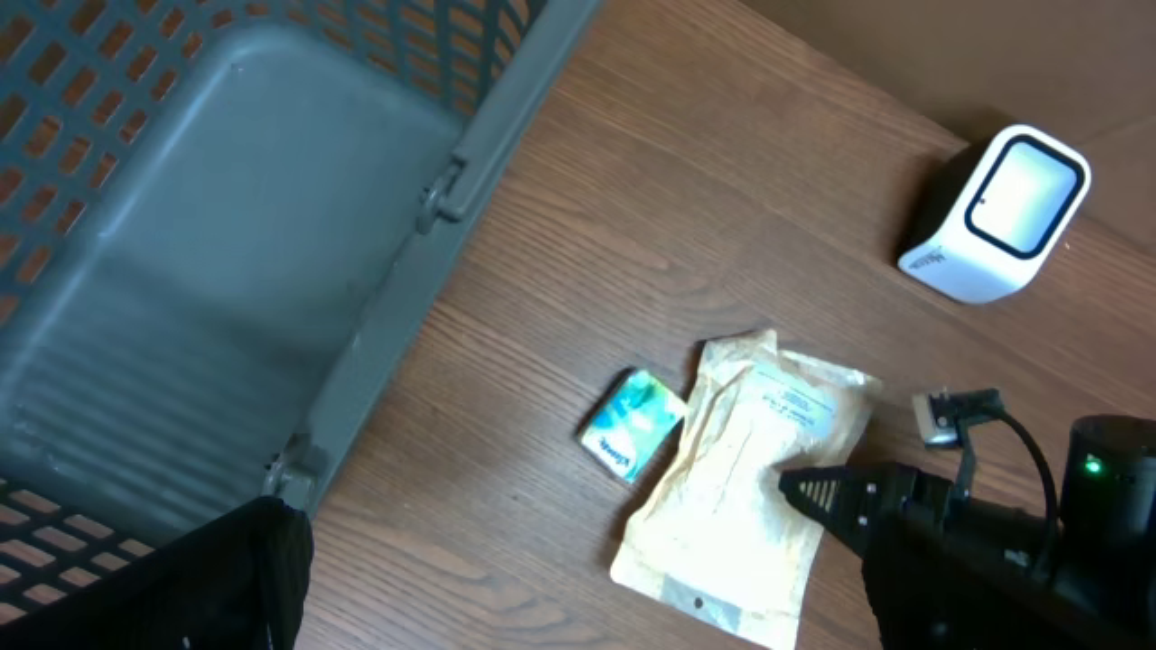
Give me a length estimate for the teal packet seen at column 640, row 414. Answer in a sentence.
I'd put the teal packet seen at column 640, row 414 at 7.4 cm.
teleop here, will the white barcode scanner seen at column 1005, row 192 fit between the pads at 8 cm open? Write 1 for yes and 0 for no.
0
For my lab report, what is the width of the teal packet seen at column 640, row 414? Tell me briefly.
About 5.1 cm.
